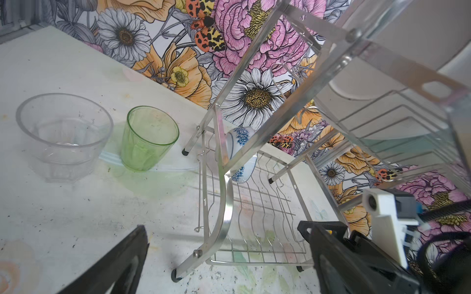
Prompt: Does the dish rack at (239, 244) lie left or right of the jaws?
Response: right

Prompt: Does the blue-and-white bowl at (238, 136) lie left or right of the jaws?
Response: right

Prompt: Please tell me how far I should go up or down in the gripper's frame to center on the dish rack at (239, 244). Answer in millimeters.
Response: 242 millimeters down

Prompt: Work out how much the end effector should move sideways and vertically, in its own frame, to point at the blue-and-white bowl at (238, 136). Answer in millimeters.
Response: 20 millimeters to the right / 48 millimeters down

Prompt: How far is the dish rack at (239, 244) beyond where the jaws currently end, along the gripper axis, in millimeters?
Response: 154 millimeters

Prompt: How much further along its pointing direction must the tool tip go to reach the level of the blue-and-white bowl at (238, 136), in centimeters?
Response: 23.1 centimeters

